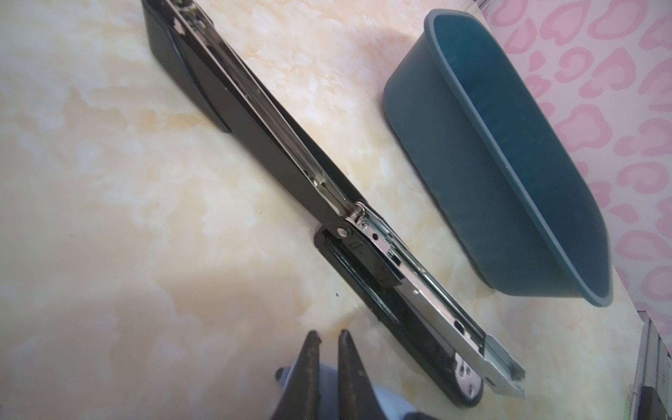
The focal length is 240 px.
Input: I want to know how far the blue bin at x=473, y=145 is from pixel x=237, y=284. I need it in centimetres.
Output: 16.9
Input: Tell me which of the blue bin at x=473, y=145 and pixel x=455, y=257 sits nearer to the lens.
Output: blue bin at x=473, y=145
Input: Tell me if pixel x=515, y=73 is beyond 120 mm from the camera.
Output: yes
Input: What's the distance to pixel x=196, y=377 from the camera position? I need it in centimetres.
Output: 9.4
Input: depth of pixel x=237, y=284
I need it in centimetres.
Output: 11.2
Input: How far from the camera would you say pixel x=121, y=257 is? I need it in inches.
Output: 3.7
